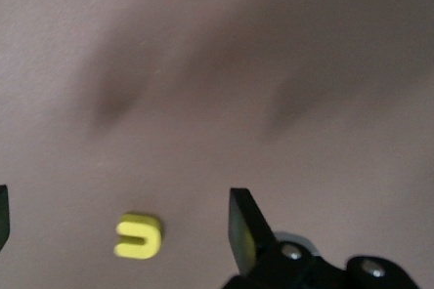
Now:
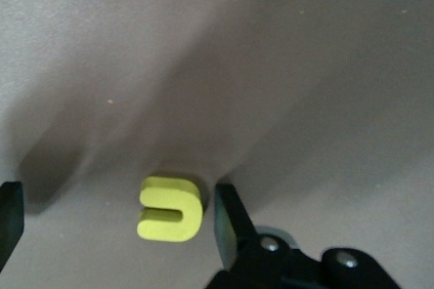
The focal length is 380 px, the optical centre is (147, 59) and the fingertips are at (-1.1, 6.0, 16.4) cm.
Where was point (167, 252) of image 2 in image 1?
[134, 266]
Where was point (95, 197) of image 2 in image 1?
[82, 222]
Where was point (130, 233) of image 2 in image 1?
[108, 252]
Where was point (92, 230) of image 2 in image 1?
[79, 248]
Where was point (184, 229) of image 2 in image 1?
[146, 250]
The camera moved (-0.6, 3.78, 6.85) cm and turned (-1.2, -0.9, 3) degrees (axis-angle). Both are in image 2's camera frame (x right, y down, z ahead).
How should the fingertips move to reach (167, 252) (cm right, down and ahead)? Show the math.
Match in image 1: (134, 266)
Lens distortion: small
Without the rotation = (134, 266) rotated by (1.2, 0.9, -3) degrees = (151, 256)
Disparity in x = 151 - 167 = -16 px
Pixels from centre = 151 - 147 = 4 px
Depth = (focal length × move right - pixels from centre × move ahead) / disparity = (380 × (-0.6) - 4 × 6.85) / (-16) = (-228 - 27.4) / (-16) = -255.4 / (-16) = 16.0 cm
Right of the camera = (x - centre x) × depth / focal length = (167 - 147) × 16.0 / 380 = 0.8 cm
Down from the camera = (y - centre y) × depth / focal length = (252 - 59) × 16.0 / 380 = 8.1 cm
From the fingertips = (right, down, depth) - fingertips = (0.8, 8.1, 16.0) - (-1.1, 6.0, 16.4) = (1.9, 2.1, -0.4) cm
Between the fingers? no
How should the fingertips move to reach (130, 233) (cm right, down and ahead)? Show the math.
Match in image 1: (108, 252)
Lens distortion: small, but the shift is too small to rely on once the turn is undone
Estimated depth ≈ 15.5 cm
Right of the camera = (x - centre x) × depth / focal length = (130 - 147) × 15.5 / 380 = -0.7 cm
Down from the camera = (y - centre y) × depth / focal length = (233 - 59) × 15.5 / 380 = 7.1 cm
From the fingertips = (right, down, depth) - fingertips = (-0.7, 7.1, 15.5) - (-1.1, 6.0, 16.4) = (0.4, 1.1, -0.9) cm
Between the fingers? maybe
